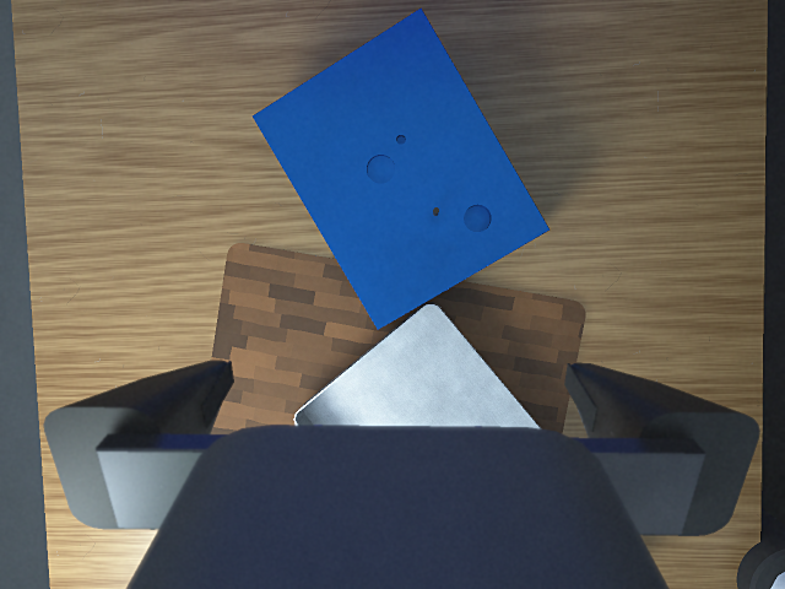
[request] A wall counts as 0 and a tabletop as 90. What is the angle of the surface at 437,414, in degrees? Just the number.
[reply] 90
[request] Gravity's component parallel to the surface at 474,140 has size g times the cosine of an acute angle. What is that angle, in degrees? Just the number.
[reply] 90
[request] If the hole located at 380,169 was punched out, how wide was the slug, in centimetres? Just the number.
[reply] 2.5
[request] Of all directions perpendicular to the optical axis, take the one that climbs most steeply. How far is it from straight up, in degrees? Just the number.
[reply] 85
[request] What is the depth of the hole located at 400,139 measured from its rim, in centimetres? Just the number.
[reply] 0.5
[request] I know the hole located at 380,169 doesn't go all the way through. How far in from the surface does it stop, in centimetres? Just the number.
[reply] 0.4
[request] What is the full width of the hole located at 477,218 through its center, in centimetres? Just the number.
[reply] 2.4
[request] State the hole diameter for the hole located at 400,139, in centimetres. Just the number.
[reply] 0.8
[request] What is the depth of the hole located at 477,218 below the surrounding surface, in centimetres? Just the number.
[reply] 1.0
